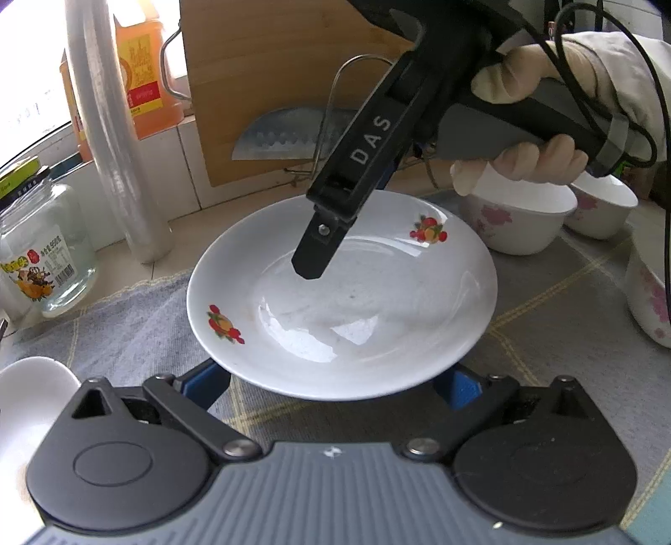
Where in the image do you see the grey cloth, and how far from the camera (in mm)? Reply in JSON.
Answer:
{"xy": [139, 331], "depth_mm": 194}

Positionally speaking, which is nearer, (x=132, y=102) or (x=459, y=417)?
(x=459, y=417)

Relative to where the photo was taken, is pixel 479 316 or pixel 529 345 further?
pixel 529 345

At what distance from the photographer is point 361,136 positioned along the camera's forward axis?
0.342 feet

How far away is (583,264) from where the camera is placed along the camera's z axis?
20.6 centimetres

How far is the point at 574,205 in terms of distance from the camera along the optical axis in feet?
0.588

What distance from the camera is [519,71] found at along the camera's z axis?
104 millimetres

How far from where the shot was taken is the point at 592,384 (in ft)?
0.418

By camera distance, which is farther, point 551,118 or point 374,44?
point 374,44

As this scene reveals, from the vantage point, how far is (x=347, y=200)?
10.7 centimetres

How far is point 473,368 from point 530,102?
0.480 feet

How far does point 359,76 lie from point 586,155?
21.4 centimetres

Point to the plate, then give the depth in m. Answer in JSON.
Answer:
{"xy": [378, 310], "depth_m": 0.173}

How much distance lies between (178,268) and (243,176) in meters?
0.100

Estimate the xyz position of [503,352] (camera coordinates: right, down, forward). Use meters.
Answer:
(0.099, 0.041, 0.159)

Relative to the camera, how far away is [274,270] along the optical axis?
0.202 metres

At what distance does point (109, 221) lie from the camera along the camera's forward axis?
0.982ft

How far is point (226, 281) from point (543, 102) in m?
0.205

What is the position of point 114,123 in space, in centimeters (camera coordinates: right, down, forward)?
(-18.3, -13.3, 19.1)
